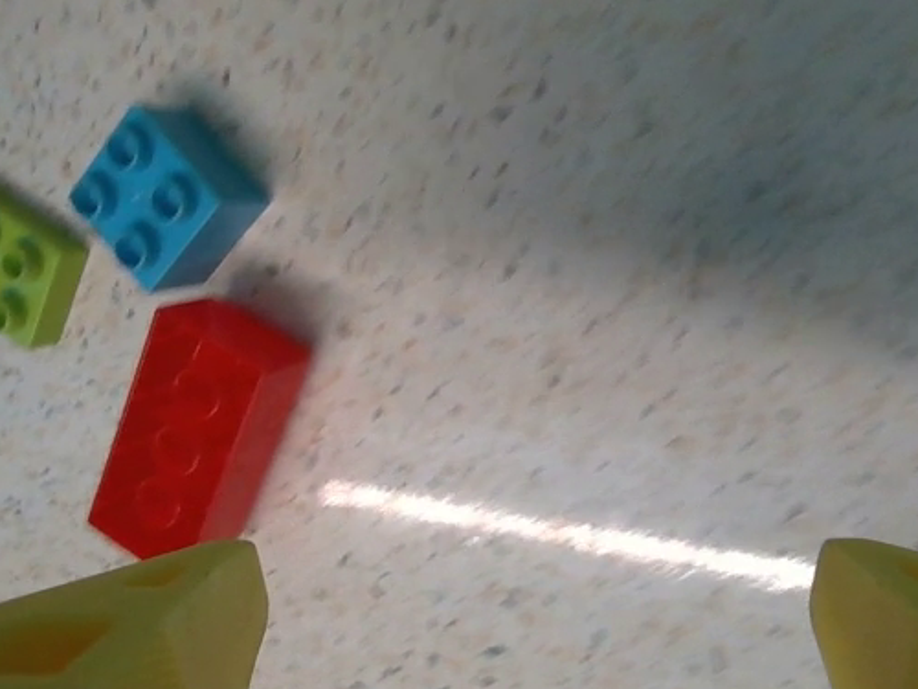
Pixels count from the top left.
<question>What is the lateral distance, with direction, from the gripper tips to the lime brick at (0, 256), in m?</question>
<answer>Something like 0.141 m left.</answer>
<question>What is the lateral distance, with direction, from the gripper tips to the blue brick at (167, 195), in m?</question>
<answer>Something like 0.083 m left.</answer>
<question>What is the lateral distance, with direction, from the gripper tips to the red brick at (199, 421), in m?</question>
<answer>Something like 0.078 m left.</answer>
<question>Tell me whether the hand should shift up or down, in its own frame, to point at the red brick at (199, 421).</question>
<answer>You'd move down.</answer>
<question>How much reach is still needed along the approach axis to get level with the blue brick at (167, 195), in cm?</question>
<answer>The blue brick at (167, 195) is 8.8 cm ahead.</answer>
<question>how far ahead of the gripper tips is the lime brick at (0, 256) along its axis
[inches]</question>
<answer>It's 4.2 in.</answer>
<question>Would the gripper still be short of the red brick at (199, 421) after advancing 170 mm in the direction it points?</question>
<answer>No.</answer>
